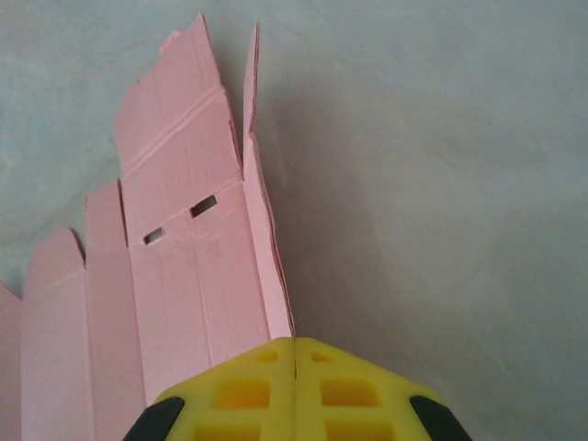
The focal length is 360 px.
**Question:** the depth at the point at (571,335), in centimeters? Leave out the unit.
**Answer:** 9.6

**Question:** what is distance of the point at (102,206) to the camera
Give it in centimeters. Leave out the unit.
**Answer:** 22.4

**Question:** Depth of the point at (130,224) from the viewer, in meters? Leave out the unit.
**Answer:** 0.205

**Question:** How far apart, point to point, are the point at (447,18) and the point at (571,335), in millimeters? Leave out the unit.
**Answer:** 104

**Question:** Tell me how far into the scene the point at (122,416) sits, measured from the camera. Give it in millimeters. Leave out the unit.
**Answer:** 196

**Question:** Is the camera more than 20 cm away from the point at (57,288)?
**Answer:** Yes

